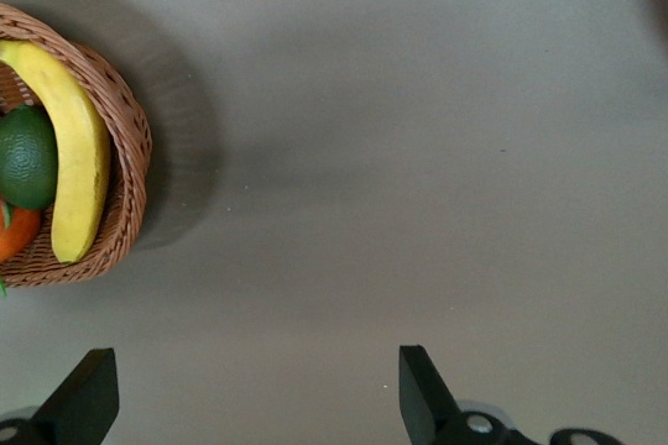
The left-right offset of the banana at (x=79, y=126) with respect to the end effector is 15.1 cm left.
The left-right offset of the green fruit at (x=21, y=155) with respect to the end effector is 19.9 cm left.
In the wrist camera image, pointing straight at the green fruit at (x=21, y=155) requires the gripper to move up.
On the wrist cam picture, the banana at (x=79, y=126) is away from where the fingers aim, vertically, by 7.8 cm up.
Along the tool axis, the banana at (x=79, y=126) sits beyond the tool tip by 22.0 cm.
